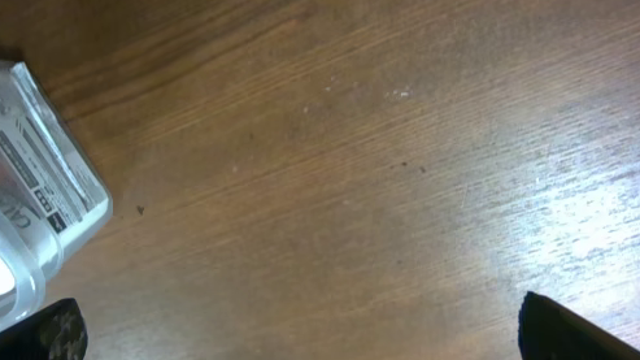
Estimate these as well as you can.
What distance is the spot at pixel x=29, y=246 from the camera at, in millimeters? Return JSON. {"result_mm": 176}
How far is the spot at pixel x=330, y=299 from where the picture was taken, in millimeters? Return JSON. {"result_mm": 280}
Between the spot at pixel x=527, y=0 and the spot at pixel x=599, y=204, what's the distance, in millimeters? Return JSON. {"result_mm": 125}
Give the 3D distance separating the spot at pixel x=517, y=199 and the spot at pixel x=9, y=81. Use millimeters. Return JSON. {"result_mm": 293}
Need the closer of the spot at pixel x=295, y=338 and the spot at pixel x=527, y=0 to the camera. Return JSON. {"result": "spot at pixel x=527, y=0"}
